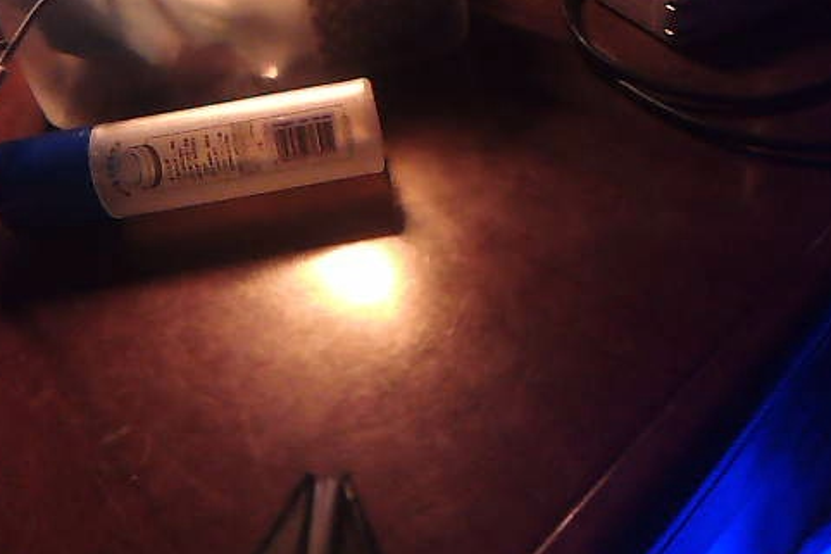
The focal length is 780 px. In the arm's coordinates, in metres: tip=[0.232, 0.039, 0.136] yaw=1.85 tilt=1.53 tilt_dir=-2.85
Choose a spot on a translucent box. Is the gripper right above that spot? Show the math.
Translucent box: pixel (233, 11)
Going straight down, the gripper lands: below the image
Offset right in the image: about -0.078 m
Offset up in the image: about 0.278 m
Image right, in the arm's axes = (cos(yaw), sin(yaw)) = (cos(1.85), sin(1.85)) = (-0.276, 0.961)
Image up, in the arm's axes = (-sin(yaw), cos(yaw)) = (-0.961, -0.276)
Move = offset right * image right + offset up * image up = -0.078 * (-0.276, 0.961) + 0.278 * (-0.961, -0.276) = (-0.246, -0.152) m
Goal = tip + move = (0.232, 0.039) + (-0.246, -0.152) = (-0.014, -0.113) m
Length of the move = sqrt((-0.246)^2 + (-0.152)^2) = 0.289 m
Lined up (within 0.02 m)? 0.289 >= 0.02, so no
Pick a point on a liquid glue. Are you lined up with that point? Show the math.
Liquid glue: pixel (190, 156)
Going straight down, the gripper lands: below the image
Offset right in the image: about -0.083 m
Offset up in the image: about 0.191 m
Image right, in the arm's axes = (cos(yaw), sin(yaw)) = (cos(1.85), sin(1.85)) = (-0.276, 0.961)
Image up, in the arm's axes = (-sin(yaw), cos(yaw)) = (-0.961, -0.276)
Move = offset right * image right + offset up * image up = -0.083 * (-0.276, 0.961) + 0.191 * (-0.961, -0.276) = (-0.161, -0.132) m
Goal = tip + move = (0.232, 0.039) + (-0.161, -0.132) = (0.071, -0.093) m
Length of the move = sqrt((-0.161)^2 + (-0.132)^2) = 0.208 m
Lined up (within 0.02 m)? 0.208 >= 0.02, so no
